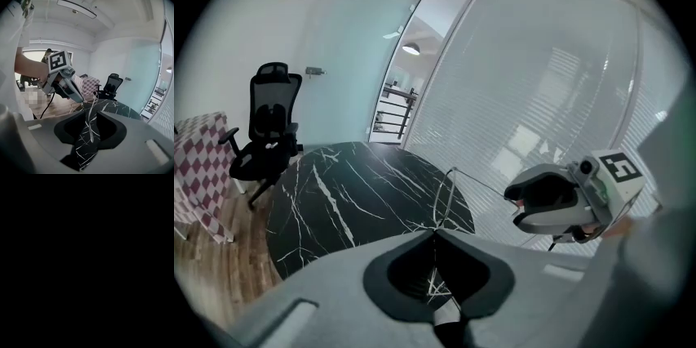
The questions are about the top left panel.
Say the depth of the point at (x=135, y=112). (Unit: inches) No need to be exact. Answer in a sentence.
In this image, the depth of the point at (x=135, y=112) is roughly 17 in.

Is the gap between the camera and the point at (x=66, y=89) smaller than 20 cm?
Yes

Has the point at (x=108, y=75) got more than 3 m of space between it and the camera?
No

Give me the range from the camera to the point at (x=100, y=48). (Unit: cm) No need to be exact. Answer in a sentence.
From the lens, the point at (x=100, y=48) is about 209 cm away.

